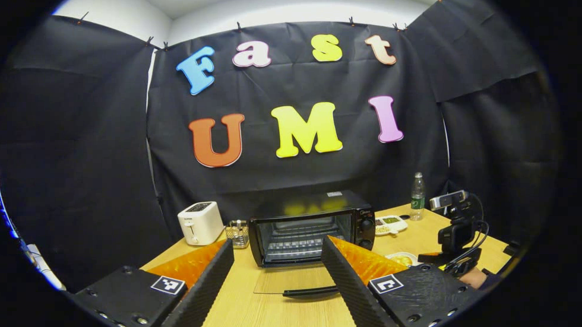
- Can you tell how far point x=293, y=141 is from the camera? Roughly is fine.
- 866 millimeters
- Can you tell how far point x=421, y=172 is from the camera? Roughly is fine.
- 867 millimeters
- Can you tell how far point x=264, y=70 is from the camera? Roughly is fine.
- 846 millimeters
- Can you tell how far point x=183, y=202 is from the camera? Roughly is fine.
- 853 millimeters
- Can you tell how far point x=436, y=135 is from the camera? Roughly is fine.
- 837 millimeters
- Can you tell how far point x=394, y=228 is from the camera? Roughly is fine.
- 536 millimeters
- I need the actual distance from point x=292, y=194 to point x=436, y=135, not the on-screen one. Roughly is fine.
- 895 millimeters
